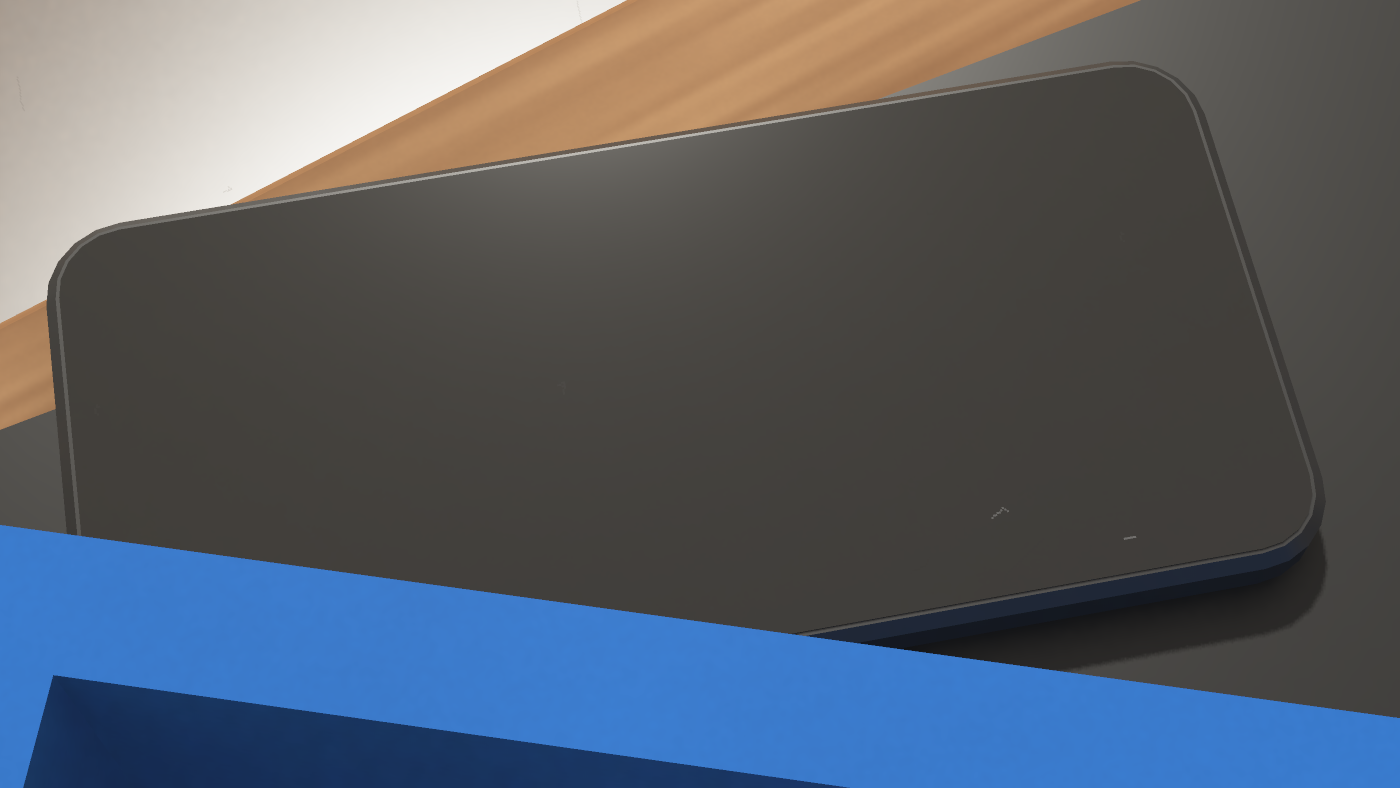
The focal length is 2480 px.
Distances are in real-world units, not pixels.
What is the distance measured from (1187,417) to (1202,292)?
0.058ft

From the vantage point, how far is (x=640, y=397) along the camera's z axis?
1.004 ft

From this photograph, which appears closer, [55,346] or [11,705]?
[11,705]

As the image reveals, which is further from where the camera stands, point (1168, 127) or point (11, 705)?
point (1168, 127)

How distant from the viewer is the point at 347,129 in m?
1.179

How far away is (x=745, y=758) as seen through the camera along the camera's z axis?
17.1 cm

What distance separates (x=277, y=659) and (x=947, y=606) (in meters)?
0.135

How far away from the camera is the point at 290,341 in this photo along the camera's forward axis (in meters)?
0.309

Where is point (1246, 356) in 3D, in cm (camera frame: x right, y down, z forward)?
(6.8, -0.5, 30.9)

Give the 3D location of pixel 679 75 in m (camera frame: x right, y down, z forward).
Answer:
(-0.003, -0.043, 0.338)

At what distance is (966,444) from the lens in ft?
0.995

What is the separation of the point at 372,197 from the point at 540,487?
0.151ft

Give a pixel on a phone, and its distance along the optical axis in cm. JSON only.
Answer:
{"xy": [720, 371], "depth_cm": 30.7}

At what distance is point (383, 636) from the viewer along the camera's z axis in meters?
0.175

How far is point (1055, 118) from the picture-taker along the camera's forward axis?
32.3 cm

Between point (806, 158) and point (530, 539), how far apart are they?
0.063m

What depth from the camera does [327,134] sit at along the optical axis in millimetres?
1178

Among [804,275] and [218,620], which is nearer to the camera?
[218,620]
